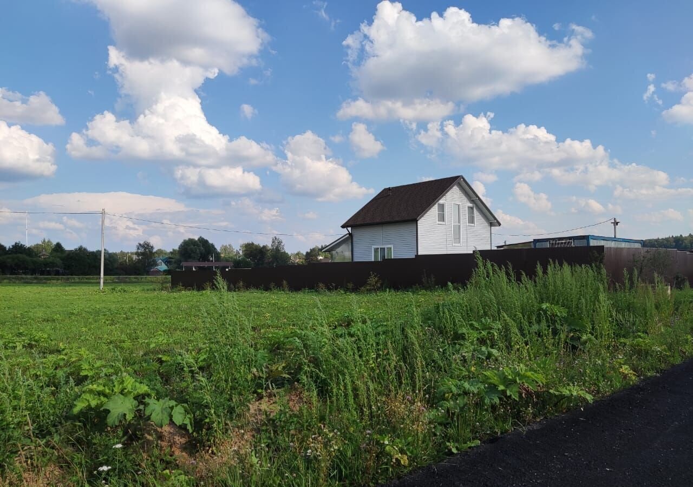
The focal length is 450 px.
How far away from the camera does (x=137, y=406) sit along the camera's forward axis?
3322 mm

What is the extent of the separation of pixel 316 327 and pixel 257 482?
1.96m

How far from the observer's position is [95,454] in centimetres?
315

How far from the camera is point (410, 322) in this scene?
17.0 feet

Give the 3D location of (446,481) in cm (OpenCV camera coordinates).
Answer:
(68, 161, 303)

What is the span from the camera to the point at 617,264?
14602 millimetres

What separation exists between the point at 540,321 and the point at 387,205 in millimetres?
24218

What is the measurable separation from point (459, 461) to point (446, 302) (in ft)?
13.2

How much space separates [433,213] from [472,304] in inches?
861

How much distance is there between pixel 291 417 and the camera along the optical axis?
357 centimetres

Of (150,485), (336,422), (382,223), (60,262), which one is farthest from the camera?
(60,262)

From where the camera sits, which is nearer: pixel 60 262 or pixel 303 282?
pixel 303 282

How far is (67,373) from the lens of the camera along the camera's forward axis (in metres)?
4.47

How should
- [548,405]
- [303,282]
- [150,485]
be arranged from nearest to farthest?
[150,485] < [548,405] < [303,282]

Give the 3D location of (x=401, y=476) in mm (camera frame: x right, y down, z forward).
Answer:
(389, 1634, 3146)

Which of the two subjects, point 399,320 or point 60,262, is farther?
point 60,262

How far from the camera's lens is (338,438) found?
3289 mm

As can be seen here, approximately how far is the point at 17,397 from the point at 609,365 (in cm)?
608

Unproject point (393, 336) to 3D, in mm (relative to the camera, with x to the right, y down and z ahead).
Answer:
(522, 1029, 4945)

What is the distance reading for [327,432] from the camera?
3357 millimetres

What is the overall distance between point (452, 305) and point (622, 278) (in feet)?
33.3

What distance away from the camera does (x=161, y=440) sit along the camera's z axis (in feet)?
11.0

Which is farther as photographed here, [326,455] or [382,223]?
[382,223]
